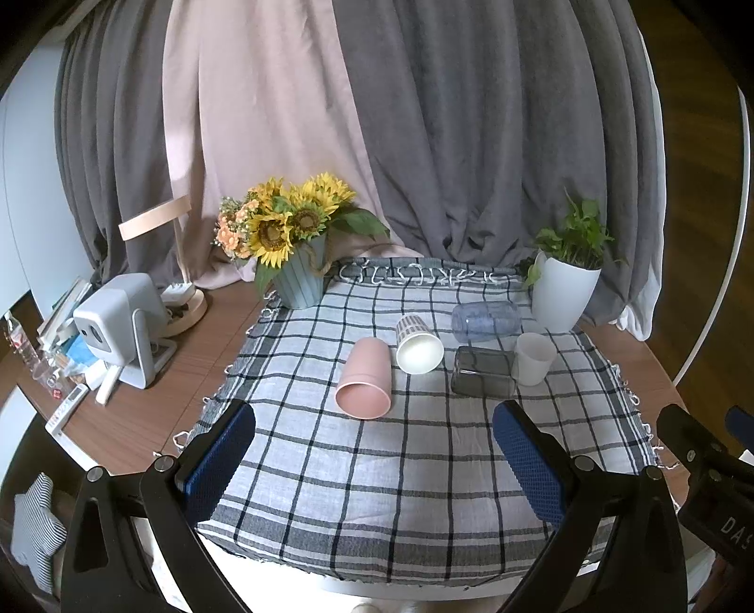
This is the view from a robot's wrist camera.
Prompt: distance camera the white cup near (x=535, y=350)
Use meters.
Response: 0.397 m.

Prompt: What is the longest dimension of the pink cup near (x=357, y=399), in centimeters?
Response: 11.9 cm.

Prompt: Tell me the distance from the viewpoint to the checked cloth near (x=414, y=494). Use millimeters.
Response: 292 mm.

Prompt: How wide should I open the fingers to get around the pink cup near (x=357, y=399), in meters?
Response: 0.069 m.

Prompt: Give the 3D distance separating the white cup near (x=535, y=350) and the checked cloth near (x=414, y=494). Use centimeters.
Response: 27.7 cm.

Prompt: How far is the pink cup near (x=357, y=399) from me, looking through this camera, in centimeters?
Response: 39.8 cm.

